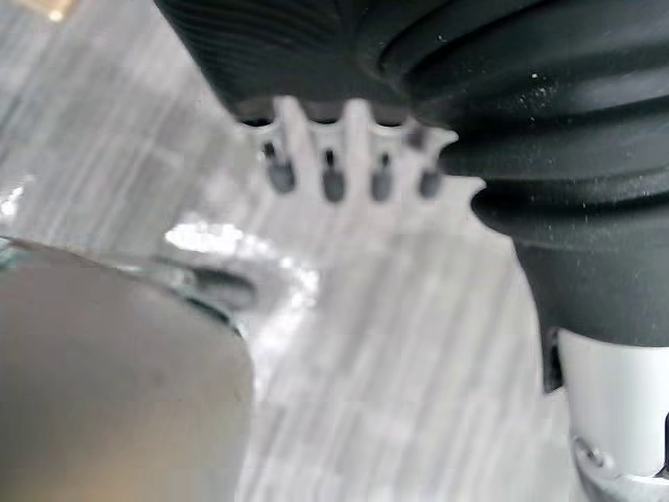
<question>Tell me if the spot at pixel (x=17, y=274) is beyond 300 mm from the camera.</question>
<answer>No.</answer>
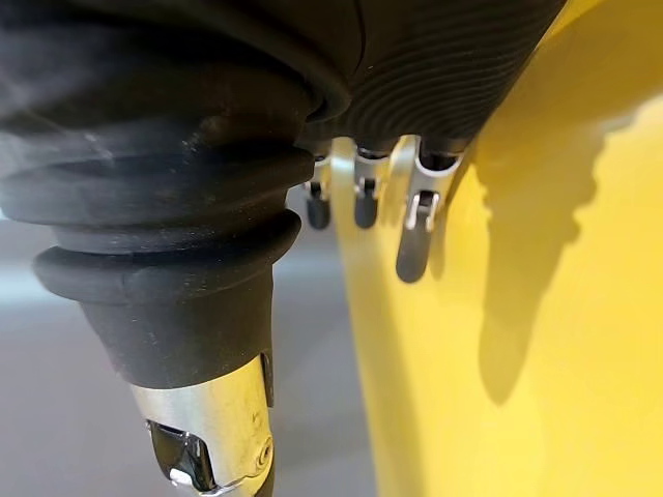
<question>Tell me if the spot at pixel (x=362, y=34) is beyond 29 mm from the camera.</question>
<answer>Yes.</answer>
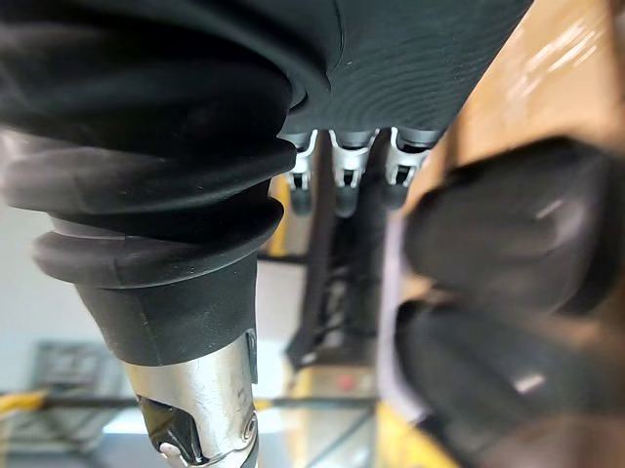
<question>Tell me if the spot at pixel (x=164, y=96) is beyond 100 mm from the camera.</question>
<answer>No.</answer>
